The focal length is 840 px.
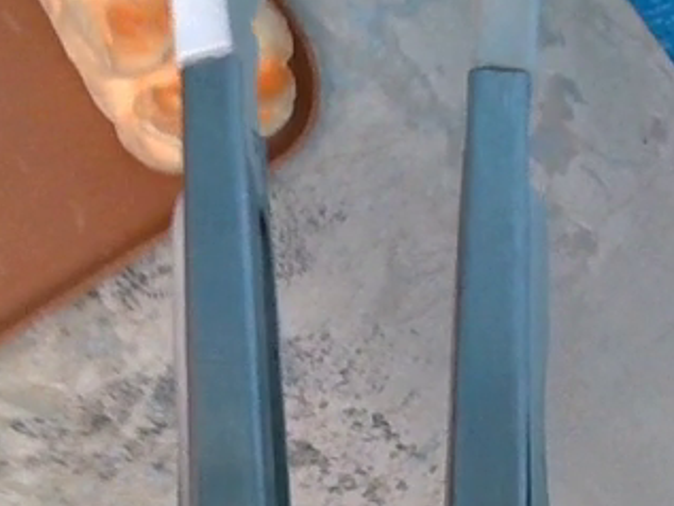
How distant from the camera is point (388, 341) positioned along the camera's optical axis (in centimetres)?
32.6

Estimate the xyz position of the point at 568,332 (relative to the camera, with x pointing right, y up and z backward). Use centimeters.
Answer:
(10.5, -3.6, -37.4)

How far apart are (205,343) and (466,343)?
26mm

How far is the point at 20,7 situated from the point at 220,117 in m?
0.205

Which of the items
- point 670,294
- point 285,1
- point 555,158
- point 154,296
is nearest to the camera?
point 154,296

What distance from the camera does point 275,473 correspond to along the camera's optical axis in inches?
3.19

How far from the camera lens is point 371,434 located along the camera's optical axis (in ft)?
1.037

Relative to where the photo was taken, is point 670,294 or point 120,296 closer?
point 120,296

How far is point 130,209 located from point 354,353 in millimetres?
99

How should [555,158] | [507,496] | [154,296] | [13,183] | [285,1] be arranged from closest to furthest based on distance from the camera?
1. [507,496]
2. [13,183]
3. [154,296]
4. [285,1]
5. [555,158]

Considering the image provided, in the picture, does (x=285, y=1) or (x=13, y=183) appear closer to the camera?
(x=13, y=183)

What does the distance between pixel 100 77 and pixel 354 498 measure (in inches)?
6.77

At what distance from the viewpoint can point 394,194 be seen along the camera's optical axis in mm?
336

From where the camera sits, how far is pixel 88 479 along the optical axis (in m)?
0.262

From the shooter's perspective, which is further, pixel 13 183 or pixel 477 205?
pixel 13 183

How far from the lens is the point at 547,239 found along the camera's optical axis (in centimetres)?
37.5

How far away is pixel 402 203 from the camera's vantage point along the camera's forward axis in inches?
13.30

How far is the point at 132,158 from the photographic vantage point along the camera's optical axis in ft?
0.922

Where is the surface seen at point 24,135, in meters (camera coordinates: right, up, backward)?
(-0.097, 0.036, -0.265)

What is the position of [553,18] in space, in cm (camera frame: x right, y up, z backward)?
(10.0, 10.8, -39.4)

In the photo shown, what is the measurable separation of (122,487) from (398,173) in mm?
161

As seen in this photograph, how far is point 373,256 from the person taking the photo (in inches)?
12.89

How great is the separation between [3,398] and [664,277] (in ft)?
1.019
